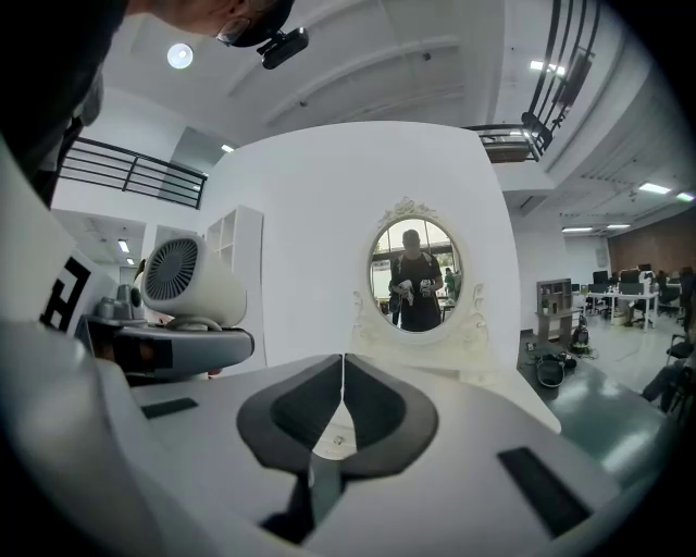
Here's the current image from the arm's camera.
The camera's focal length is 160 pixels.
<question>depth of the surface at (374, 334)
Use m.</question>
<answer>Roughly 0.802 m from the viewpoint.</answer>
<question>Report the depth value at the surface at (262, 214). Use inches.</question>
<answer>Approximately 53.4 in.</answer>
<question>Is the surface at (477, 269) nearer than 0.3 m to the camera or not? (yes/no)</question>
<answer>No.</answer>
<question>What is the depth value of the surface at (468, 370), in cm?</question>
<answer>About 50.1 cm.</answer>
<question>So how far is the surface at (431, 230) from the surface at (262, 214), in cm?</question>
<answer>Somewhere around 138.3 cm.</answer>
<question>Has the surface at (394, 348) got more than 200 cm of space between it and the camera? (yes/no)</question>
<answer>No.</answer>
